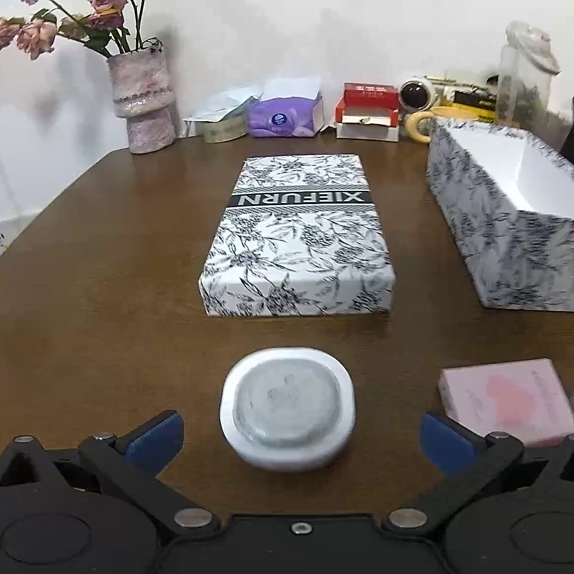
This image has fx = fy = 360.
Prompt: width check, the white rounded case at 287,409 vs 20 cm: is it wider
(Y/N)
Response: N.

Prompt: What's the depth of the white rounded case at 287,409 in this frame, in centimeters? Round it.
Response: The white rounded case at 287,409 sits about 20 cm away.

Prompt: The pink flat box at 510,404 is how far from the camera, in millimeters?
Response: It's 207 mm away.

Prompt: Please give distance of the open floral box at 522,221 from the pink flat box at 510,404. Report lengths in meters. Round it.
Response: They're about 0.13 m apart.

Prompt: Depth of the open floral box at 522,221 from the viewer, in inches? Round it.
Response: About 9 in from the camera.

